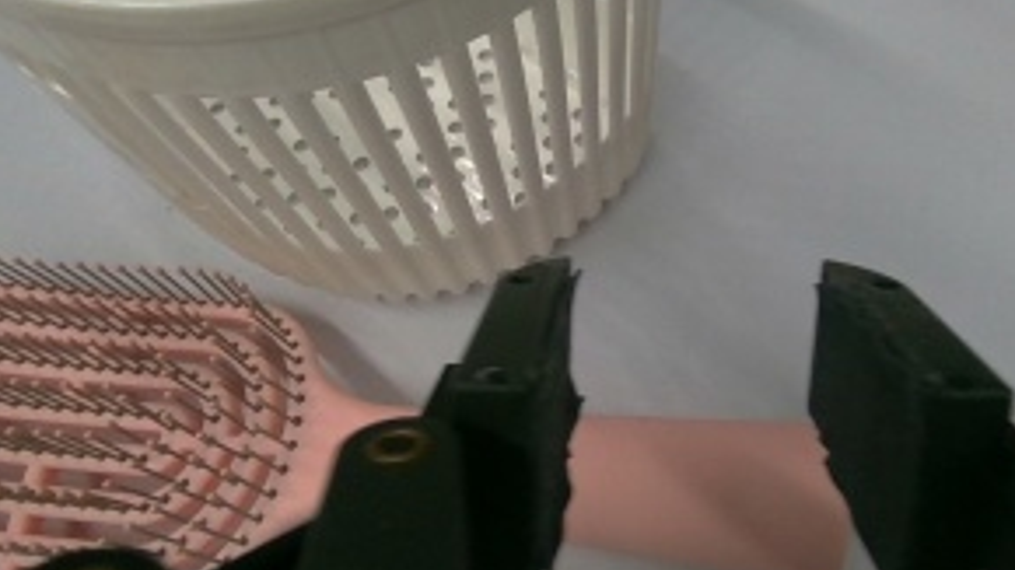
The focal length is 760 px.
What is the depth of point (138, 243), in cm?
19.7
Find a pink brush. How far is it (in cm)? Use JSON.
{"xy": [110, 410], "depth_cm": 16.5}
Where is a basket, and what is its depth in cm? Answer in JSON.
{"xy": [337, 26], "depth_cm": 10.2}
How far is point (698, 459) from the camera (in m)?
0.142
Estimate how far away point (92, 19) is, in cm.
9.8
